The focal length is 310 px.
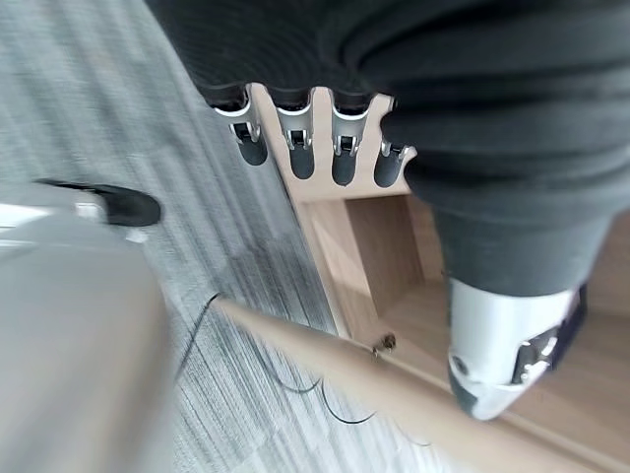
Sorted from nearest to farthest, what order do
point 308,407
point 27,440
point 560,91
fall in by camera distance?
point 560,91 → point 27,440 → point 308,407

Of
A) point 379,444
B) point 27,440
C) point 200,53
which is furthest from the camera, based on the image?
point 379,444

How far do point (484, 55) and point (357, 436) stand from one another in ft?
3.719

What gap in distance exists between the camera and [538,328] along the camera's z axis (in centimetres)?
6.3

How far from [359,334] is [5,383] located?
737 mm

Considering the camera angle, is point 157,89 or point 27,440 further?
point 157,89

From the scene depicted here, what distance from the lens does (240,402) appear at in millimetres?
733

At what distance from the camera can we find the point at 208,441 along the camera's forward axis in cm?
69.2

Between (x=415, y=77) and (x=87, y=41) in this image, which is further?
(x=87, y=41)

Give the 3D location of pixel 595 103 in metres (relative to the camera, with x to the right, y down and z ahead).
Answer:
(0.036, -0.020, 0.040)

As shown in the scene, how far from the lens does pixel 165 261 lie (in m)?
0.611

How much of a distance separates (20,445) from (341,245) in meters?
0.706

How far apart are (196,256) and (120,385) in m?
0.495

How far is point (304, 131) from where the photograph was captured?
6.16 inches

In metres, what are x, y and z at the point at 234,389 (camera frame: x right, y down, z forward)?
(-0.203, 0.318, 0.722)

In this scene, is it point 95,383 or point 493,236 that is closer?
point 493,236

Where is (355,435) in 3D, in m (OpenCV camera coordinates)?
(0.108, 0.578, 0.985)

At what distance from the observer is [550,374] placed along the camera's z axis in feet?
1.783

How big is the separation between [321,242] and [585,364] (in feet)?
1.840

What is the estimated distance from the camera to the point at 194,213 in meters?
0.638

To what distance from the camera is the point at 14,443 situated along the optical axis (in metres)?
0.132

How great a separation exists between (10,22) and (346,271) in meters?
0.763

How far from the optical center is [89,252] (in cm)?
24.8
